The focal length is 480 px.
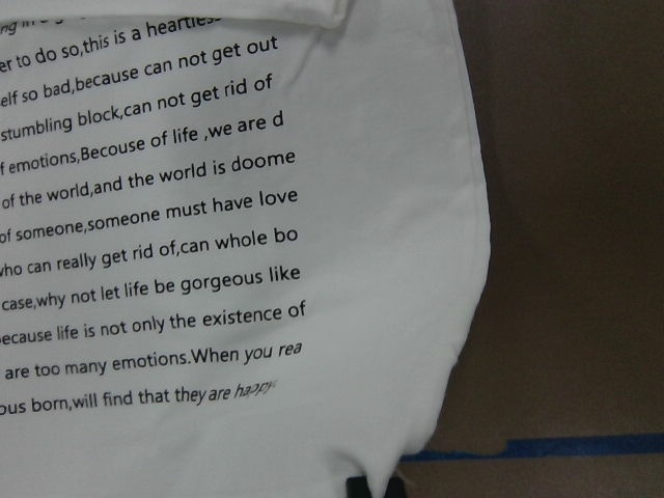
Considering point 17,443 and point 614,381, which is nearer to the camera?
point 614,381

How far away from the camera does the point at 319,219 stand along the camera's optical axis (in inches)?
10.44

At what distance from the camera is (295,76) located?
0.883 feet

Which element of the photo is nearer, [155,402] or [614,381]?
[614,381]

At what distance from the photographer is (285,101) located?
269 mm

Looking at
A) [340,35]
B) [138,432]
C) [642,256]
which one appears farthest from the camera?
[138,432]

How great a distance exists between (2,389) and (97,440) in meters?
0.07

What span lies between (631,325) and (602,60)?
13.5 cm

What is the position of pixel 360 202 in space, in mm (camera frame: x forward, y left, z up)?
(261, -15, 24)

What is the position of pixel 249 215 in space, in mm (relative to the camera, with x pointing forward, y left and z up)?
(272, 48, 18)

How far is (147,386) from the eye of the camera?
285 millimetres

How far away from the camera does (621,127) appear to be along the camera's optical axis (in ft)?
0.79

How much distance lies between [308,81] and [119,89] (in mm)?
116

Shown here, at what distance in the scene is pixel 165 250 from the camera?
0.28 m

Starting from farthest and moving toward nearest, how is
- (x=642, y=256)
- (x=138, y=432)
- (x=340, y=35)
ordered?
(x=138, y=432) > (x=340, y=35) > (x=642, y=256)

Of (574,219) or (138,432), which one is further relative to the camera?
(138,432)

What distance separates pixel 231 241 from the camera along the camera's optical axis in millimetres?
274

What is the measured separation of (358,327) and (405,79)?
0.14 metres

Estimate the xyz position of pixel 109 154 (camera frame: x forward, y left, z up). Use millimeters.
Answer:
(288, 134, 56)

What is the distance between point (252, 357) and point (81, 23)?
22.9 centimetres

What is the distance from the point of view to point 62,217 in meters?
0.29

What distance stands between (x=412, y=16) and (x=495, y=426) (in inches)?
8.78

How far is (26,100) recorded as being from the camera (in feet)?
0.98
